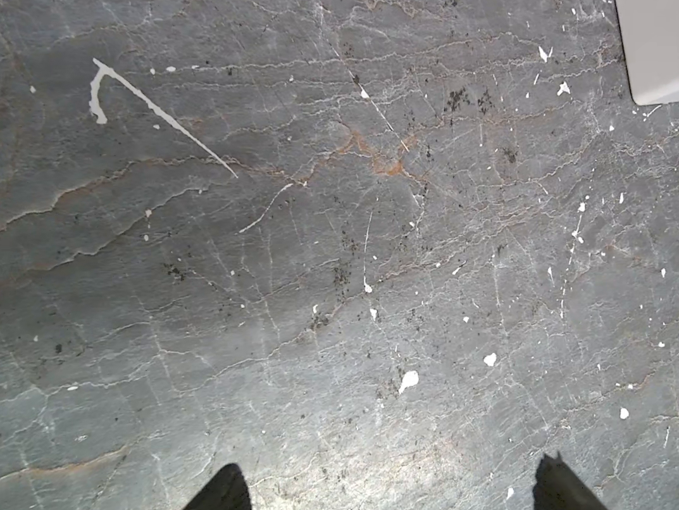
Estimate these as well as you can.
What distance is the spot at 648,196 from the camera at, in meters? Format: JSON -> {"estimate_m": 0.274}
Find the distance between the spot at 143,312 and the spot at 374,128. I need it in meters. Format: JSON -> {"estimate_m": 0.135}
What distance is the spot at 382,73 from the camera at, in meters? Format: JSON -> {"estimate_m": 0.227}
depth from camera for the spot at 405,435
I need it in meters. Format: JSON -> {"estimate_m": 0.216}
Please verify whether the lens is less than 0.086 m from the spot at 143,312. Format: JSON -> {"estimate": false}
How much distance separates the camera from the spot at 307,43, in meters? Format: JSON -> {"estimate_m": 0.217}
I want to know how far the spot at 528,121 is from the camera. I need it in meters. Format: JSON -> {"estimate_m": 0.250}
